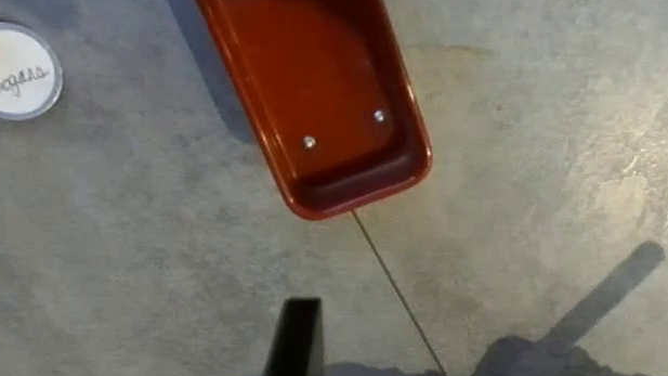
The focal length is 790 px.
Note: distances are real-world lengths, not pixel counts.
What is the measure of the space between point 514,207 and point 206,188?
117mm

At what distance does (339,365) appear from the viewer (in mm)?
327

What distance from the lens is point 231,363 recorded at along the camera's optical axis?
32.5 centimetres

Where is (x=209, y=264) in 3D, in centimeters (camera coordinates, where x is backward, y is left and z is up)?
(-30.9, 4.8, -3.0)

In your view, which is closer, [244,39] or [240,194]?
[244,39]

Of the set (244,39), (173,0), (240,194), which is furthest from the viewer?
(240,194)

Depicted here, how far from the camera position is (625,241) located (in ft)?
1.014

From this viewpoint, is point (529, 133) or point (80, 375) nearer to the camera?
point (529, 133)

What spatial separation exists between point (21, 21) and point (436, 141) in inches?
5.83

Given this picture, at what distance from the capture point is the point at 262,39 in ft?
0.822

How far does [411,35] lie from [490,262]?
3.76 inches

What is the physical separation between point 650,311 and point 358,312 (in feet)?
0.399

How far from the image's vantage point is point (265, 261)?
1.015ft

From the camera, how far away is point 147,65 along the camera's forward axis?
0.925 feet

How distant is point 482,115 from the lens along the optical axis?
0.291m

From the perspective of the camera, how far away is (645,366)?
1.084ft

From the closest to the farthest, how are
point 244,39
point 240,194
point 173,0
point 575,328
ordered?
point 244,39, point 173,0, point 240,194, point 575,328

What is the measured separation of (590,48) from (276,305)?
0.504ft

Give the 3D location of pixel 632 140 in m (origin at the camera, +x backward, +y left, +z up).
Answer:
(-0.295, -0.113, 0.018)

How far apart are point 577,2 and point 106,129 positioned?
6.76 inches

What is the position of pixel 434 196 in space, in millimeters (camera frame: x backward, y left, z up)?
(-302, -39, -3)

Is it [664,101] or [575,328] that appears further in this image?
[575,328]

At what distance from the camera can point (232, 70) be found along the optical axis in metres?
0.241
